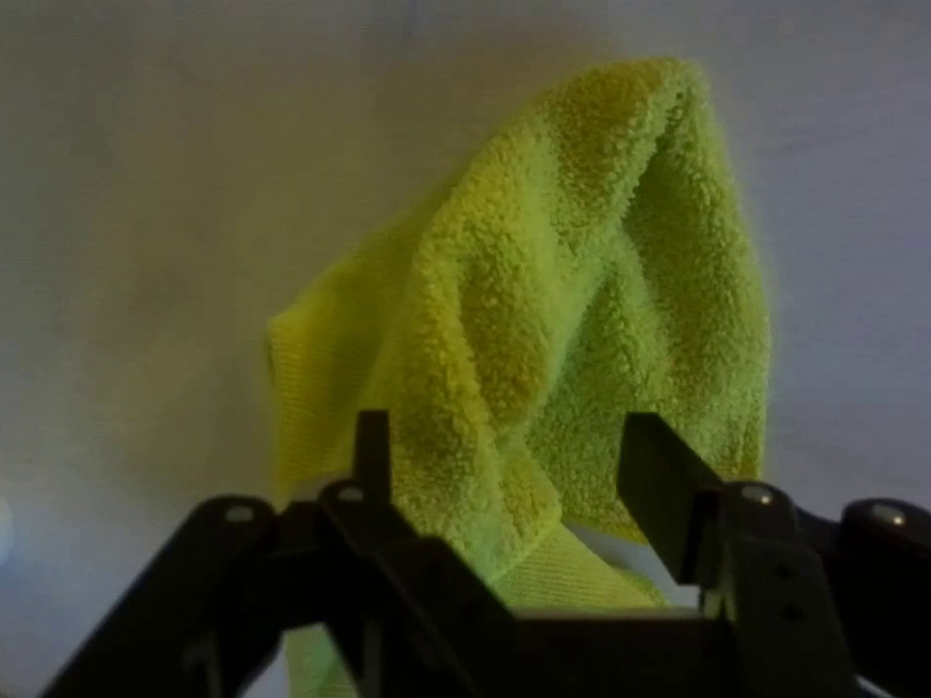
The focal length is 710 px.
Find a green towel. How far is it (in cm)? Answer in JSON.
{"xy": [545, 308], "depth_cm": 17.2}
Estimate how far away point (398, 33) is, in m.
0.21
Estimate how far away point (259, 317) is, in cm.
25.9
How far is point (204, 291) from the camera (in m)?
0.26
